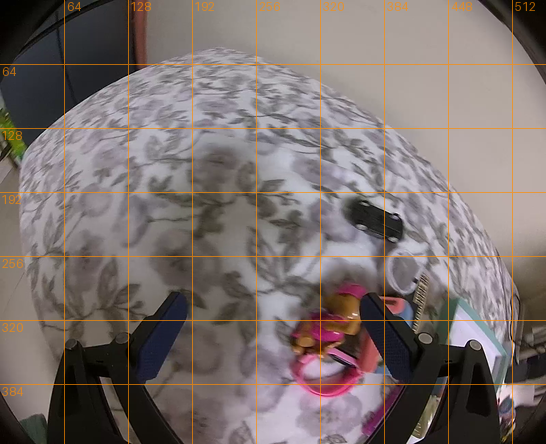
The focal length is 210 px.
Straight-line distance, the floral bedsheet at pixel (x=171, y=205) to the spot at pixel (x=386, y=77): 47.8 cm.
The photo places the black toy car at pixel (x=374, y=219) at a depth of 21.5 cm.
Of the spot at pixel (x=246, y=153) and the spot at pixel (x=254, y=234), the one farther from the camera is the spot at pixel (x=246, y=153).
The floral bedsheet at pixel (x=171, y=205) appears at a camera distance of 20.4 cm.
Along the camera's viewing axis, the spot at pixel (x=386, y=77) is 30.5 cm out.
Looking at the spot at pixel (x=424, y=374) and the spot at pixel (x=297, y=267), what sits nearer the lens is the spot at pixel (x=424, y=374).
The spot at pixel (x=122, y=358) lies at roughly 5.2 cm from the camera.
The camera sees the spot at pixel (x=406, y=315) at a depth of 14.4 cm.
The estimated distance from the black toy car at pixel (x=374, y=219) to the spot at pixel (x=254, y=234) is 13.3 cm.
